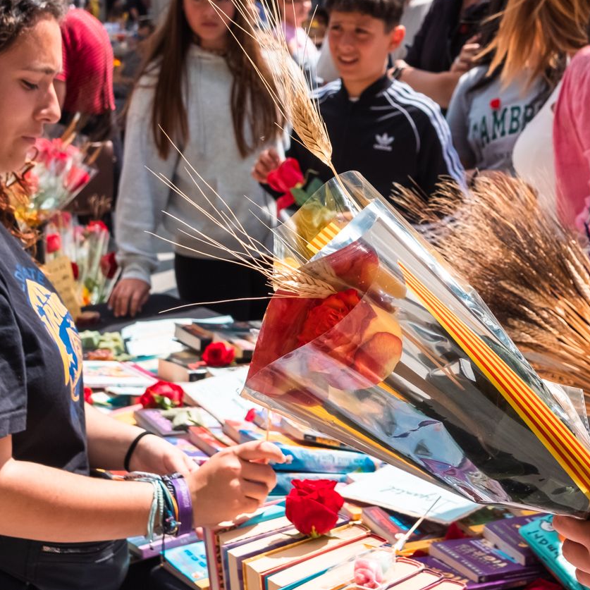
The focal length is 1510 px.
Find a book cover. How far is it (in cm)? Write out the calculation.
Location: (408, 495)
Endpoints: (347, 482), (478, 508)
Size in the image = √((478 − 347)² + (508 − 482)²) = 134 px
Actual size ≈ 19.0 cm
Distance from the camera = focal length × actual size / size in the image = 1510 × 19.0 / 134 = 214.1 cm
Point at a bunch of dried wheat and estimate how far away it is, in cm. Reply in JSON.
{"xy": [547, 296], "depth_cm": 184.7}
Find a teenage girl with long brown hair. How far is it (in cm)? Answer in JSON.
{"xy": [197, 143], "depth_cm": 369.6}
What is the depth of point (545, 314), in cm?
184.9
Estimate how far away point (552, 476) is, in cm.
149.1
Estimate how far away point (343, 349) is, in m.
1.469
